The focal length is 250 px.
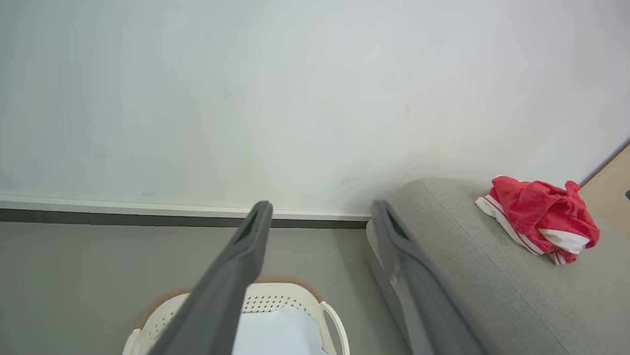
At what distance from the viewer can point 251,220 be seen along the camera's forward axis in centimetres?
9.5

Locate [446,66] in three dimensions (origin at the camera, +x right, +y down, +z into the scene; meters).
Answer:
(0.308, -0.260, 0.576)

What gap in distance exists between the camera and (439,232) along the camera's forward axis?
0.51m

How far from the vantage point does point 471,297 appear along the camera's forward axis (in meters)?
0.42

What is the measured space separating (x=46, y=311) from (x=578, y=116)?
1.57m

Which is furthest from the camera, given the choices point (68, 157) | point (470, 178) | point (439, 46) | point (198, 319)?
point (470, 178)

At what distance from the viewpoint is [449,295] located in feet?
0.20

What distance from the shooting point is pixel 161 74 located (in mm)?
416

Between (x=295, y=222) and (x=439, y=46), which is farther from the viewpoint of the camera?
(x=295, y=222)

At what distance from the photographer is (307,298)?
457mm

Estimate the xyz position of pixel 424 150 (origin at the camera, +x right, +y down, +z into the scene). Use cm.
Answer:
(32.9, -8.1, 73.7)

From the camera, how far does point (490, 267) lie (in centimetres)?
42.9

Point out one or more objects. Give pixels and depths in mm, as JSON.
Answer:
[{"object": "basket", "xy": [296, 298], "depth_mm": 470}, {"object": "clothing", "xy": [542, 218], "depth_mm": 437}]

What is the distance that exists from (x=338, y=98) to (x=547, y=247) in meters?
0.50

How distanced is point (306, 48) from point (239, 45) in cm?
12.0

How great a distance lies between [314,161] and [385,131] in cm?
20.1

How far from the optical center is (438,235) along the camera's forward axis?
1.671ft

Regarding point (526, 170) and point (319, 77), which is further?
point (526, 170)
